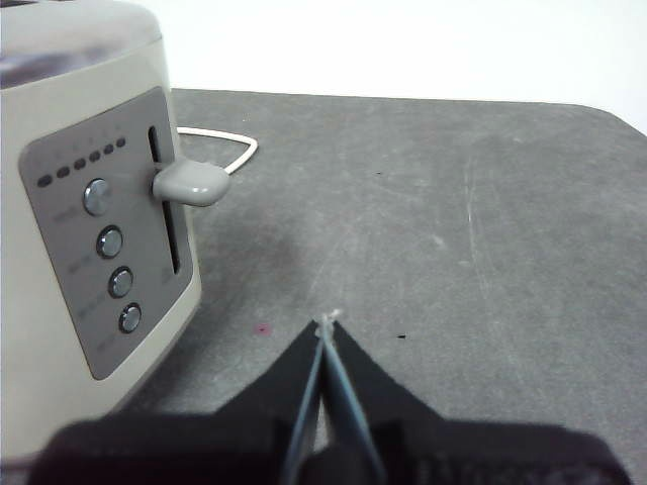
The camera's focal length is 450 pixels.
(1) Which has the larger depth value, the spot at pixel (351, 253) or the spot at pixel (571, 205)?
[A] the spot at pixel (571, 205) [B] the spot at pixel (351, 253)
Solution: [A] the spot at pixel (571, 205)
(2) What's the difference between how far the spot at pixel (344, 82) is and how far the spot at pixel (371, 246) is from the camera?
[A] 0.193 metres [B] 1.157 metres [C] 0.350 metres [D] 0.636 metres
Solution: [C] 0.350 metres
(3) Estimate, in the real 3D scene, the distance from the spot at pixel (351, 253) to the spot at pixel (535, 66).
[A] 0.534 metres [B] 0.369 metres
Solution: [A] 0.534 metres
